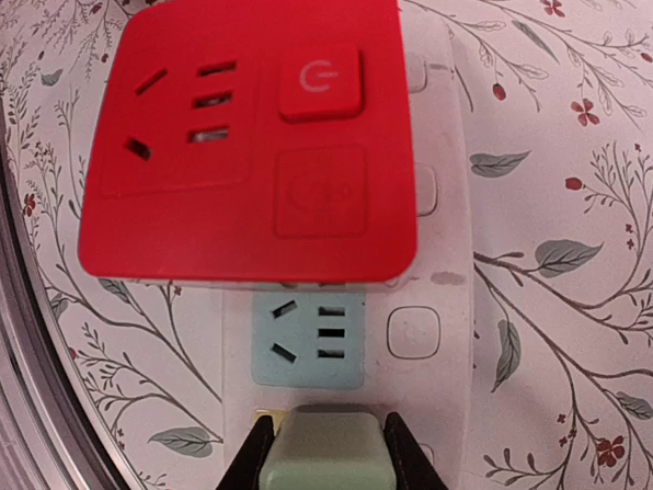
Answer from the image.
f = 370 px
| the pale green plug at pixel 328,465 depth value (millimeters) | 61 |
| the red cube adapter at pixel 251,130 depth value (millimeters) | 54 |
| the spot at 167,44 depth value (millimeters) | 61 |
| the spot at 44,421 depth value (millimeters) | 155 |
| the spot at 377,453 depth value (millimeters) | 65 |
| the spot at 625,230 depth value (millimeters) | 121 |
